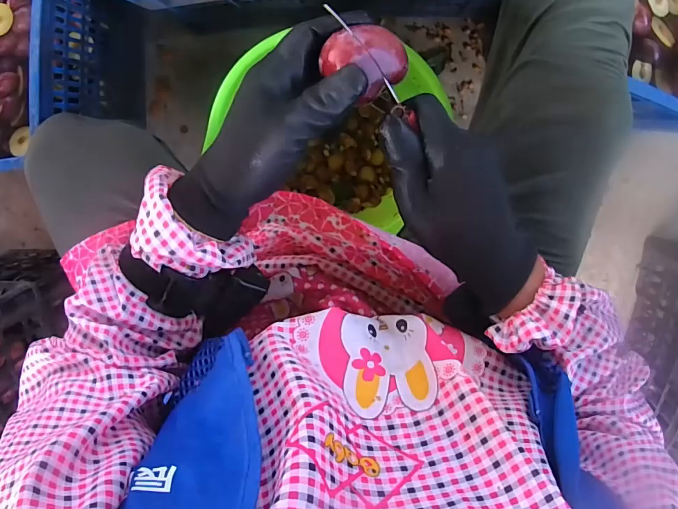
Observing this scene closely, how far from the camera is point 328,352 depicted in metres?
0.277

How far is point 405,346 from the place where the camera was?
290mm

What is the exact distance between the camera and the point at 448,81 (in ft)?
2.144

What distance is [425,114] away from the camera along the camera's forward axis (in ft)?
0.831

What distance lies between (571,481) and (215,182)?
0.913 feet

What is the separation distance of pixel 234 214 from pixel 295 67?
10.8 centimetres

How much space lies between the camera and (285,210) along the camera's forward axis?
44.0 cm

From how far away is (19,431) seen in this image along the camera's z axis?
204 millimetres

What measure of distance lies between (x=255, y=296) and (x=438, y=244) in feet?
0.475

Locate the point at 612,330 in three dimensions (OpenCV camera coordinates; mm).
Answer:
(222, 61, 288)

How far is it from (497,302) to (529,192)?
0.285 feet

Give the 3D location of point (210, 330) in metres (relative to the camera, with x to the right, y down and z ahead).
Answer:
(-0.103, 0.062, 0.330)

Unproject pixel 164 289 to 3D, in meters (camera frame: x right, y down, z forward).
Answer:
(-0.122, 0.025, 0.282)

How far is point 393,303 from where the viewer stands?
1.143 ft

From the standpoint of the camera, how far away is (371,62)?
0.233m

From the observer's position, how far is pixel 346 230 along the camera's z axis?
43.2cm
